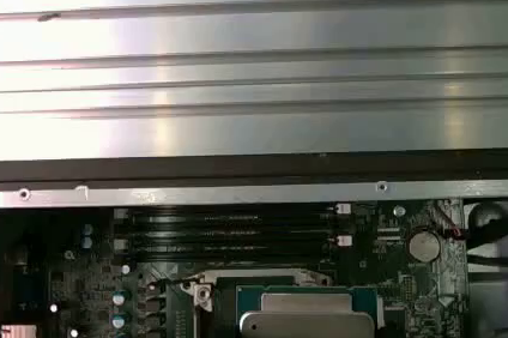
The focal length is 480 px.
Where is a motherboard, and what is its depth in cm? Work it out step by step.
Pixel: (145, 284)
Edge pixels: (47, 303), (467, 290)
Apparent size = √((467 - 47)² + (303 - 290)²) = 420 px
Physical size ≈ 28.5 cm
Distance = focal length × physical size / apparent size = 480 × 28.5 / 420 = 32.6 cm
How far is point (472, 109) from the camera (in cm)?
36.0
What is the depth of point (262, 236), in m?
0.325
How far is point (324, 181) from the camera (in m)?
0.178
